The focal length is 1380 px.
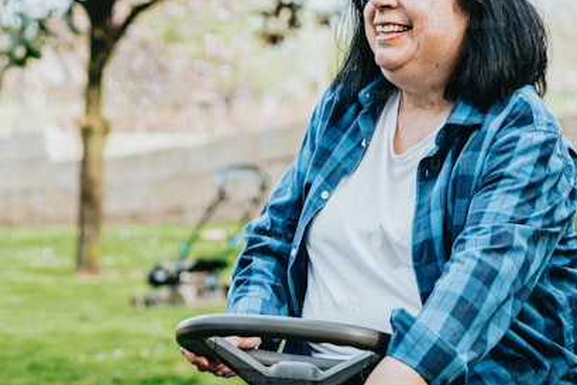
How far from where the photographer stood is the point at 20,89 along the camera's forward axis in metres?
27.2

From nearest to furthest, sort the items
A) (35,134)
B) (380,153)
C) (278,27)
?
(380,153)
(278,27)
(35,134)

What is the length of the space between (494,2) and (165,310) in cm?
792

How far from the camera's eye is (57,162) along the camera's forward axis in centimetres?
2264

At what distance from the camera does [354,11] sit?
262 cm

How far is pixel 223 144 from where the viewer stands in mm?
20809

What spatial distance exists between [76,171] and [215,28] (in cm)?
970

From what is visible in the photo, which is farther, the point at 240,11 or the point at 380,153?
the point at 240,11

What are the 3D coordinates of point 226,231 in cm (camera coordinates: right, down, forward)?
(-68, 43, 1512)

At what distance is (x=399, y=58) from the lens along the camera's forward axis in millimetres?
2340

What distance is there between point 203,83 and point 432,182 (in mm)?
29121

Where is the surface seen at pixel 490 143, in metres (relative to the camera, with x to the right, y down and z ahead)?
(0.32, -0.08, 2.25)

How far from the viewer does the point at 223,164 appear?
67.5 feet

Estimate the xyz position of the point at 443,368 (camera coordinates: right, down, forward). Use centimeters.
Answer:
(22, 25, 199)

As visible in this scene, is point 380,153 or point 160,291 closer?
point 380,153

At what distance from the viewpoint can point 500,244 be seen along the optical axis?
2092mm

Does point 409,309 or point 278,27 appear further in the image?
point 278,27

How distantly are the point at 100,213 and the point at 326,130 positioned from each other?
1092 cm

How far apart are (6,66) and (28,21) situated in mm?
559

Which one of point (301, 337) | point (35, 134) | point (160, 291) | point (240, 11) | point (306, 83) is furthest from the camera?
point (306, 83)

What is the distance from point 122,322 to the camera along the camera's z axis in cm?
945

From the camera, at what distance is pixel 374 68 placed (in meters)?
2.56

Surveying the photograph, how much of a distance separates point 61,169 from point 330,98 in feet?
66.5
